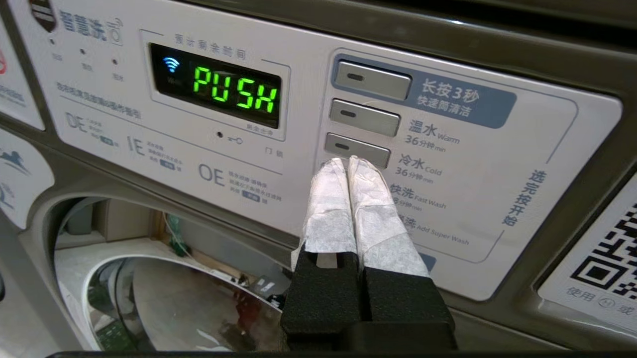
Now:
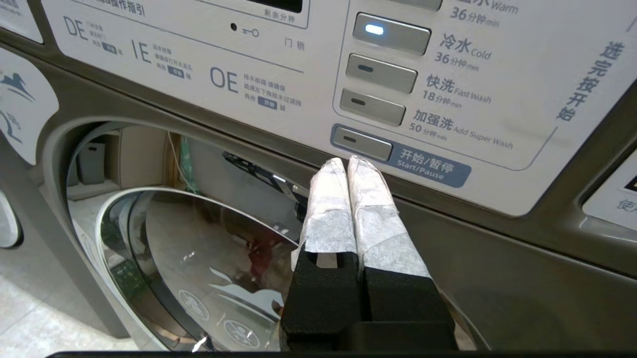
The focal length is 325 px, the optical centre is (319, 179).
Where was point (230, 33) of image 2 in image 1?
[217, 139]
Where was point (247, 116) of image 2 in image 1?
[232, 205]
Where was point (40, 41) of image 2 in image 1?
[41, 128]
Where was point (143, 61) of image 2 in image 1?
[137, 154]
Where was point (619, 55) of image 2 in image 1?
[544, 180]
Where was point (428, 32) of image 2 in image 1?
[388, 151]
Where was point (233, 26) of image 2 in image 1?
[219, 134]
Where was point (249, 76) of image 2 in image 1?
[234, 174]
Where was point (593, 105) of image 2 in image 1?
[531, 214]
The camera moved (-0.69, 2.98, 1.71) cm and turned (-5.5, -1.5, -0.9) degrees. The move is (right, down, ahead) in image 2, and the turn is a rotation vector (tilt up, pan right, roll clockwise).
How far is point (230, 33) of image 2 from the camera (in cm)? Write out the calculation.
In image 1: (217, 139)
Lens distortion: small
Without the rotation = (217, 139) rotated by (5.5, 1.5, 0.9) degrees = (226, 106)
Disparity in y = 106 - 33 = 73 px
Pixels from centre = 106 - 179 = -73 px
Depth = (focal length × move down - pixels from centre × move ahead) / disparity = (325 × 2.98 - (-73) × 1.71) / 73 = (968.5 - (-124.83)) / 73 = 1093.33 / 73 = 15.0 cm
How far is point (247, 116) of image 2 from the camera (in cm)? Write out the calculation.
In image 1: (232, 205)
Lens distortion: small
Without the rotation = (232, 205) rotated by (5.5, 1.5, 0.9) degrees = (241, 172)
Disparity in y = 172 - 116 = 56 px
Pixels from centre = 172 - 179 = -7 px
Depth = (focal length × move down - pixels from centre × move ahead) / disparity = (325 × 2.98 - (-7) × 1.71) / 56 = (968.5 - (-11.97)) / 56 = 980.47 / 56 = 17.5 cm
